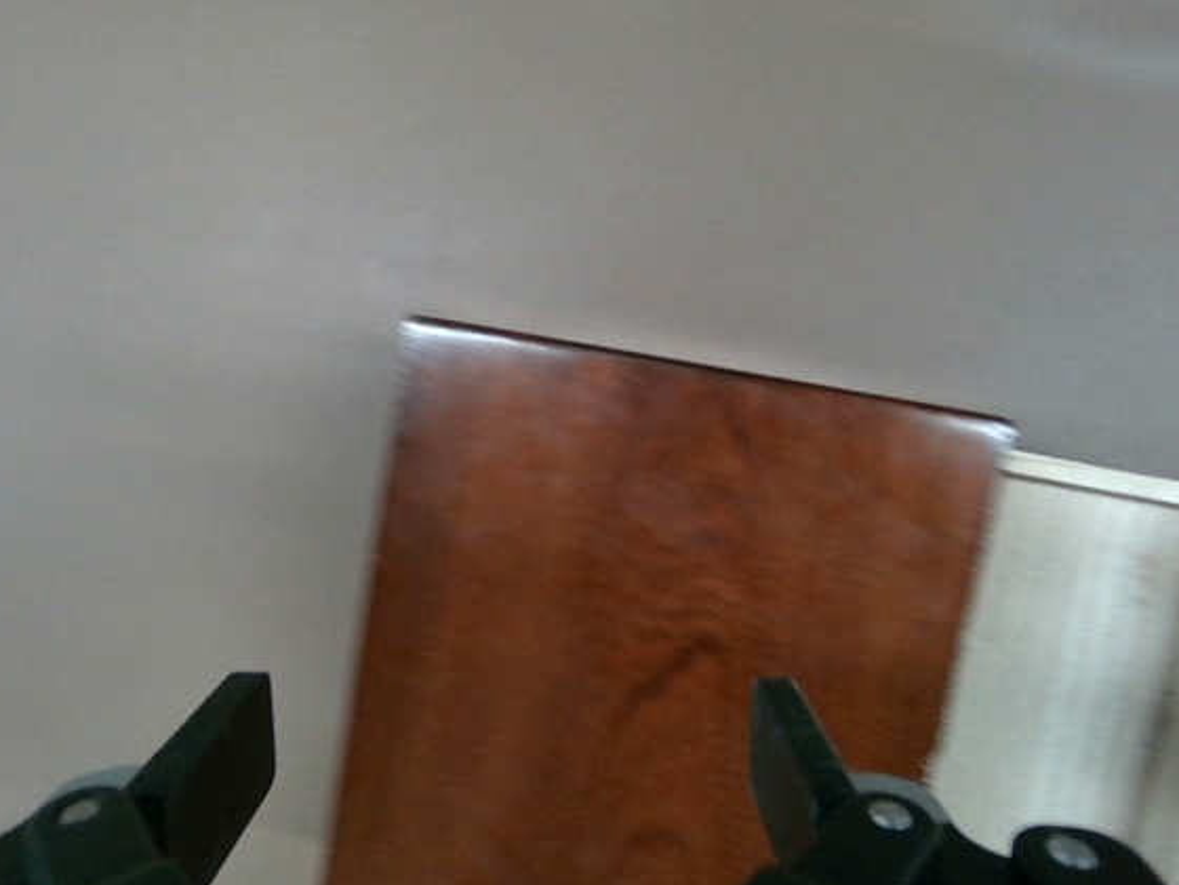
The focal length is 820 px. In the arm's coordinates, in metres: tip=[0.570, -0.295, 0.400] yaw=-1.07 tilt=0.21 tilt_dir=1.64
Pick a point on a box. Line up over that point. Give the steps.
Box: pixel (672, 614)
Going straight down, the gripper lands at: (624, 553)
Offset right in the image ≈ 0.020 m
Offset up in the image ≈ -0.027 m
Image right, in the arm's axes = (cos(yaw), sin(yaw)) = (cos(-1.07), sin(-1.07)) = (0.480, -0.877)
Image up, in the arm's axes = (-sin(yaw), cos(yaw)) = (0.877, 0.480)
Move = offset right · image right + offset up · image up = 0.020 · (0.480, -0.877) + (-0.027) · (0.877, 0.480) = (-0.014, -0.030) m
Target = tip + move = (0.570, -0.295) + (-0.014, -0.030) = (0.556, -0.325) m
Length of the move = √((-0.014)² + (-0.030)²) = 0.033 m
Already lined up (within 0.02 m)? 0.033 ≥ 0.02, so no
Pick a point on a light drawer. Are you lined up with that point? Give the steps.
Light drawer: pixel (1104, 679)
Going straight down, the gripper lands at: (624, 553)
Offset right in the image ≈ 0.227 m
Offset up in the image ≈ -0.079 m
Image right, in the arm's axes = (cos(yaw), sin(yaw)) = (cos(-1.07), sin(-1.07)) = (0.480, -0.877)
Image up, in the arm's axes = (-sin(yaw), cos(yaw)) = (0.877, 0.480)
Move = offset right · image right + offset up · image up = 0.227 · (0.480, -0.877) + (-0.079) · (0.877, 0.480) = (0.040, -0.237) m
Target = tip + move = (0.570, -0.295) + (0.040, -0.237) = (0.610, -0.532) m
Length of the move = √(0.040² + (-0.237)²) = 0.240 m
Lined up (within 0.02 m)? 0.240 ≥ 0.02, so no
